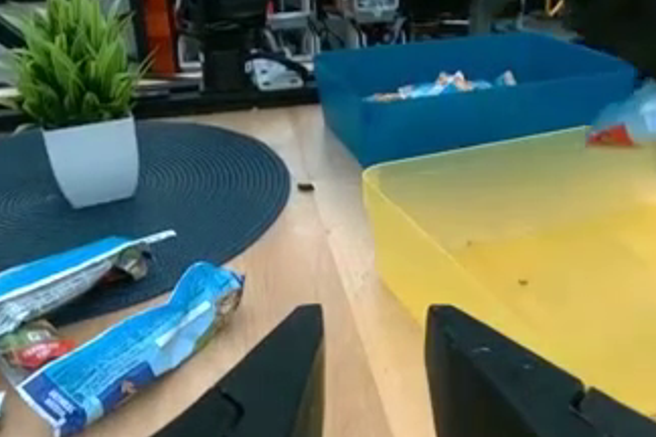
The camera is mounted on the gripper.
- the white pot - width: 6.1 cm
